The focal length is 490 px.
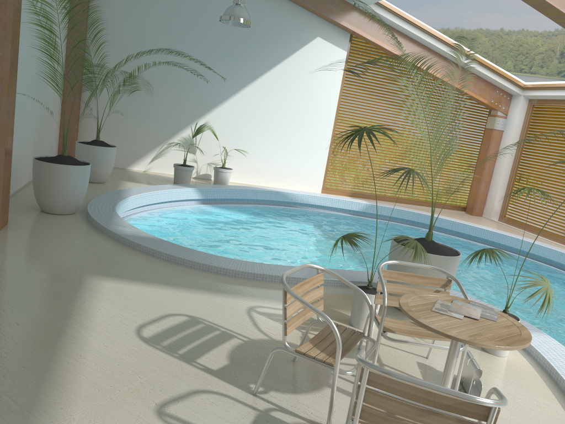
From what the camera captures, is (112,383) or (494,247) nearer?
(112,383)

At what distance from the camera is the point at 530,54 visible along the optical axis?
52.5ft

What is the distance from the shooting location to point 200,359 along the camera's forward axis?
3.19m

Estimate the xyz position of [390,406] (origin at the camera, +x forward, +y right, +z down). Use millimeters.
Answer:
(2015, 444, 801)

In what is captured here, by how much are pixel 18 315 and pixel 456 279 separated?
121 inches

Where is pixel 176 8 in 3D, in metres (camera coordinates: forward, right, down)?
(9.86, -2.14, -4.11)

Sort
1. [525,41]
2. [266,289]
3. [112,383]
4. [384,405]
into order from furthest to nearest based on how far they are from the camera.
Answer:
1. [525,41]
2. [266,289]
3. [112,383]
4. [384,405]

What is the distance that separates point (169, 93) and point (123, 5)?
1.85 meters

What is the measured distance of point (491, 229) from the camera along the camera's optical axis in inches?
400

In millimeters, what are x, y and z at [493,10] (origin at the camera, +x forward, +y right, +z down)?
(16357, 7055, -6742)

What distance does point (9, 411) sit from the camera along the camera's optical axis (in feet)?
7.88

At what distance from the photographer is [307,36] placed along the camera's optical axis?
419 inches

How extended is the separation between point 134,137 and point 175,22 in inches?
97.3

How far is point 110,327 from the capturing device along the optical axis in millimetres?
3418

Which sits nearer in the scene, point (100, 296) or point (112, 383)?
point (112, 383)

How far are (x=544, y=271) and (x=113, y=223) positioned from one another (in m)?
7.29

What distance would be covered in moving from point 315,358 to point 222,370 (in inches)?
28.7

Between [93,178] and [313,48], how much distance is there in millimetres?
5500

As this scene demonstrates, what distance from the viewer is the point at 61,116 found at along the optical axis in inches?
373

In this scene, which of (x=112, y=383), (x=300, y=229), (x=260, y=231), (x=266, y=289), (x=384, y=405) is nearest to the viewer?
(x=384, y=405)

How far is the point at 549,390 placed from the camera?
360 centimetres

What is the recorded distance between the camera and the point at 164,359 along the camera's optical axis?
3122mm
